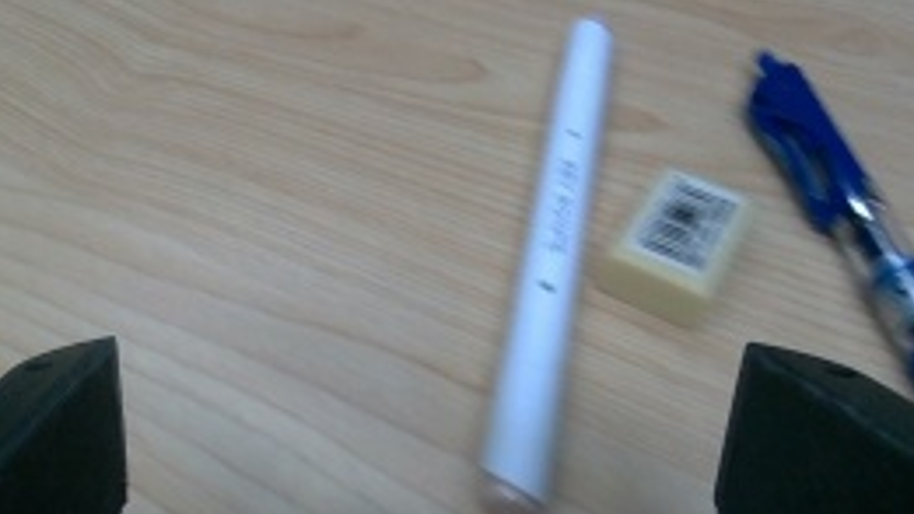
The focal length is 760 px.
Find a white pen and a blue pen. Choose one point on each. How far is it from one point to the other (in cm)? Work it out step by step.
White pen: at (548, 340), depth: about 15.0 cm
Blue pen: at (884, 277), depth: about 15.8 cm
Offset in the image plane: about 7.4 cm
Depth offset = 15.8 - 15.0 = 0.8 cm
Straight-line distance = sqrt(offset in the image plane^2 + depth offset^2) = sqrt(7.4^2 + 0.8^2) = 7.4 cm
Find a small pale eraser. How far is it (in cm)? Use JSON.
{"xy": [674, 243], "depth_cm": 15.9}
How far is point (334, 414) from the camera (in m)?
0.156
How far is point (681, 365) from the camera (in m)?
0.158
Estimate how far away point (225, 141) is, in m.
0.204
